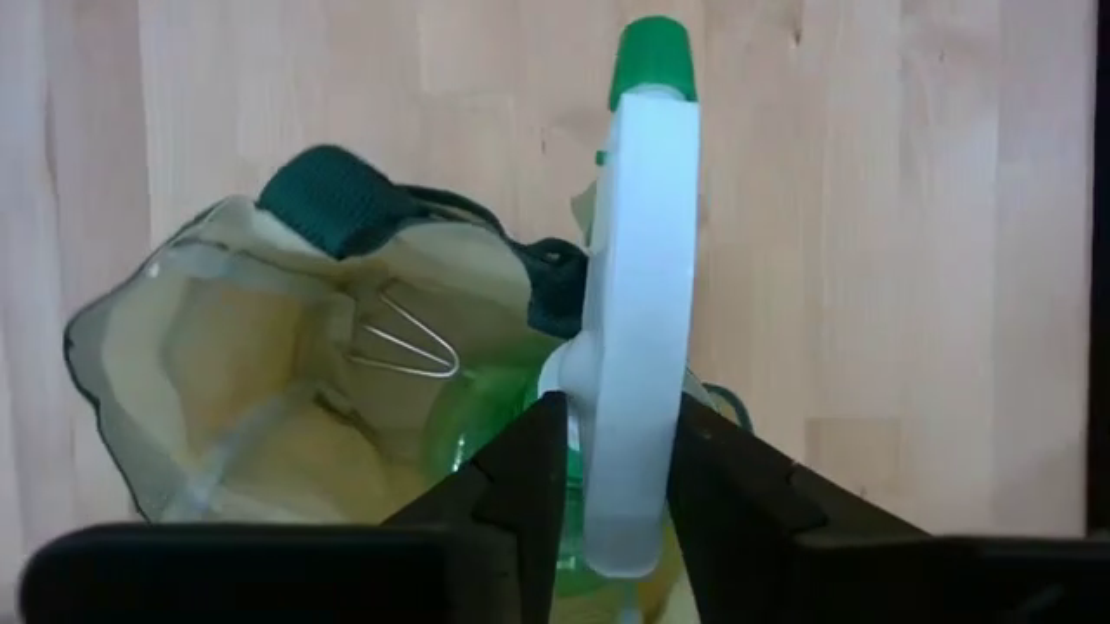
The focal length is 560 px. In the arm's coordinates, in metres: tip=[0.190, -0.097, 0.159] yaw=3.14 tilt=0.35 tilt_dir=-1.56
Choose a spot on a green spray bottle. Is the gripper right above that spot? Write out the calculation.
Green spray bottle: at (633, 207)
Spot straight below the gripper: (612, 415)
Gap right in the image: about 0.002 m
Gap up in the image: about 0.037 m
Image right, in the arm's axes = (cos(yaw), sin(yaw)) = (cos(3.14), sin(3.14)) = (-1.000, 0.002)
Image up, in the arm's axes = (-sin(yaw), cos(yaw)) = (-0.002, -1.000)
Move = gap right * image right + gap up * image up = 0.002 * (-1.000, 0.002) + 0.037 * (-0.002, -1.000) = (-0.002, -0.037) m
Goal = tip + move = (0.190, -0.097) + (-0.002, -0.037) = (0.188, -0.134) m
Distance to move = sqrt((-0.002)^2 + (-0.037)^2) = 0.037 m
Lined up (within 0.02 m)? 0.037 >= 0.02, so no
